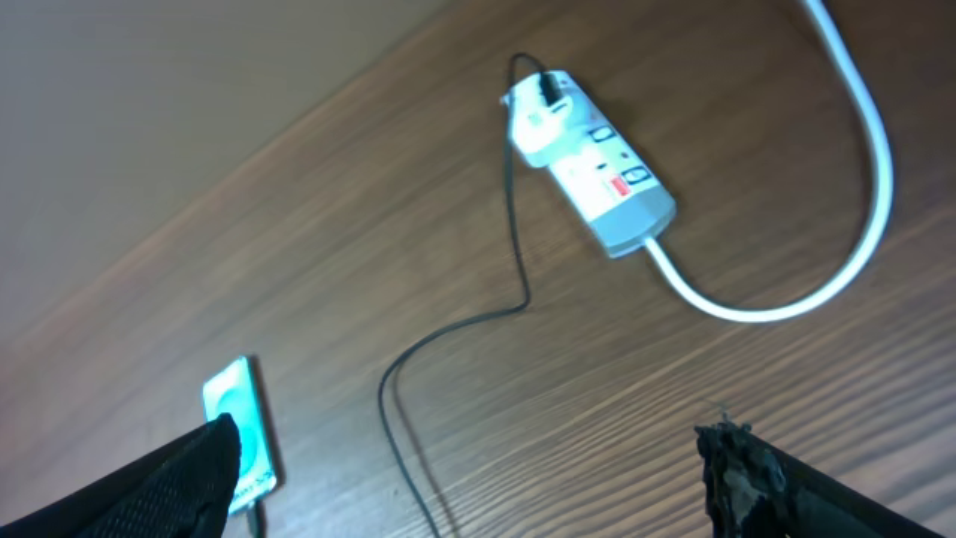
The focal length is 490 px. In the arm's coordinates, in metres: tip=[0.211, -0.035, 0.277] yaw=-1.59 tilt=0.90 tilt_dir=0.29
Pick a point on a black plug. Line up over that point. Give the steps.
Black plug: at (545, 90)
Going straight down, the gripper lands at: (624, 471)
Gap right in the image ≈ -0.024 m
Gap up in the image ≈ 0.302 m
Image right, in the arm's axes = (cos(yaw), sin(yaw)) = (cos(-1.59), sin(-1.59)) = (-0.019, -1.000)
Image up, in the arm's axes = (-sin(yaw), cos(yaw)) = (1.000, -0.019)
Move = gap right × image right + gap up × image up = -0.024 × (-0.019, -1.000) + 0.302 × (1.000, -0.019) = (0.302, 0.018) m
Goal = tip + move = (0.211, -0.035) + (0.302, 0.018) = (0.513, -0.017) m
Length of the move = √(0.302² + 0.018²) = 0.303 m
Lined up before the move (within 0.02 m)? 0.303 ≥ 0.02, so no
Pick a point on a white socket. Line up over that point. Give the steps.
White socket: at (590, 172)
Going straight down, the gripper lands at: (624, 471)
Gap right in the image ≈ 0.002 m
Gap up in the image ≈ 0.236 m
Image right, in the arm's axes = (cos(yaw), sin(yaw)) = (cos(-1.59), sin(-1.59)) = (-0.019, -1.000)
Image up, in the arm's axes = (-sin(yaw), cos(yaw)) = (1.000, -0.019)
Move = gap right × image right + gap up × image up = 0.002 × (-0.019, -1.000) + 0.236 × (1.000, -0.019) = (0.236, -0.006) m
Goal = tip + move = (0.211, -0.035) + (0.236, -0.006) = (0.447, -0.041) m
Length of the move = √(0.236² + (-0.006)²) = 0.236 m
Lined up before the move (within 0.02 m)? 0.236 ≥ 0.02, so no
